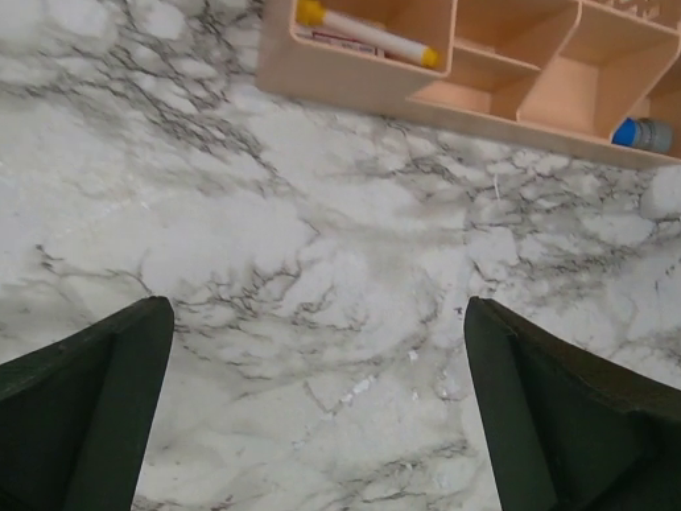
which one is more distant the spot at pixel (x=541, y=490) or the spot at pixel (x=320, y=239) The spot at pixel (x=320, y=239).
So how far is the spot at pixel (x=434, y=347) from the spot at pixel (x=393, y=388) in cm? 4.1 cm.
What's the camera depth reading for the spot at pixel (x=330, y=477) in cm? 34.1 cm.
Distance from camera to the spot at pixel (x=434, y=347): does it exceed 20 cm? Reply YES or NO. YES.
